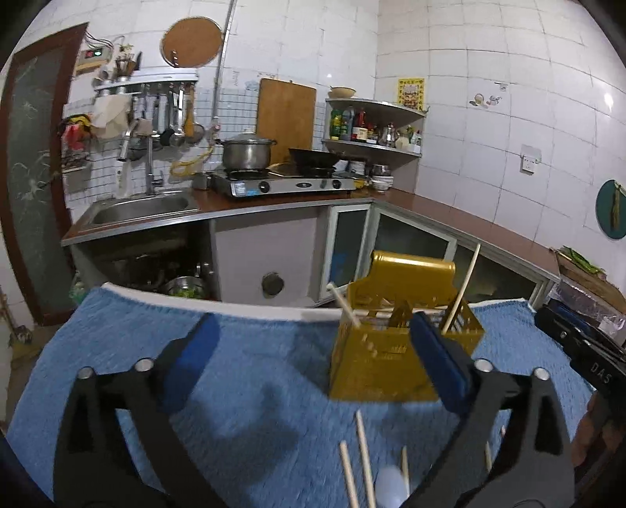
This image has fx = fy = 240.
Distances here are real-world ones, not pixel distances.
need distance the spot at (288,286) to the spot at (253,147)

Straight line: 29.6in.

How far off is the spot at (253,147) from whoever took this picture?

Around 39.7in.

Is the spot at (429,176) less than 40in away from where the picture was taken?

No.

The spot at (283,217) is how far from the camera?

The depth is 43.9in.

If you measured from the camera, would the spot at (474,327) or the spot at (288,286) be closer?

It's the spot at (474,327).

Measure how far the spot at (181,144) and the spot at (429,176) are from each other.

approx 64.2in

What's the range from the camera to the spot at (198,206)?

34.6in or so.

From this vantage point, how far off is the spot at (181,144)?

Close to 40.7in.

